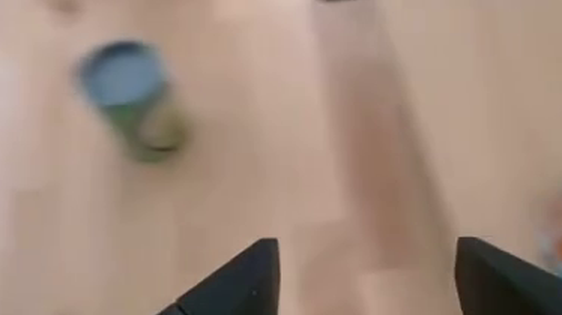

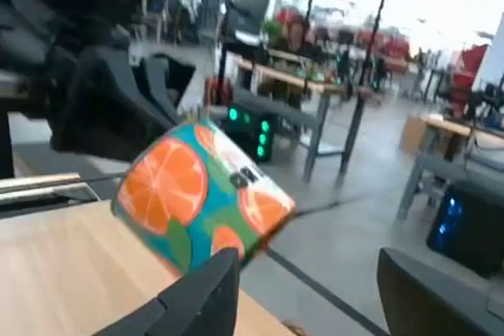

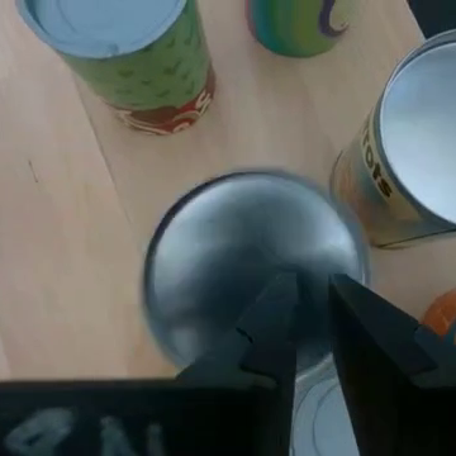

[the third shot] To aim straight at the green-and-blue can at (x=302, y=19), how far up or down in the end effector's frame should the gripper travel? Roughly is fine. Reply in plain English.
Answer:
For the arm to point straight at the green-and-blue can at (x=302, y=19), its up/down shift in the gripper's own frame is 0.08 m up.
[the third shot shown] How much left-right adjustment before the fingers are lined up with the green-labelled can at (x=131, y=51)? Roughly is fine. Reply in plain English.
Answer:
The side offset from the fingertips to the green-labelled can at (x=131, y=51) works out to 0.06 m left.
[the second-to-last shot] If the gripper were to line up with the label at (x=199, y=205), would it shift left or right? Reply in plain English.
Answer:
Measured against the claw, the label at (x=199, y=205) lies left.
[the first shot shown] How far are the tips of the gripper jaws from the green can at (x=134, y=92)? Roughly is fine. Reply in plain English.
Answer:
The Euclidean distance from the gripper fingertips to the green can at (x=134, y=92) is 0.30 m.
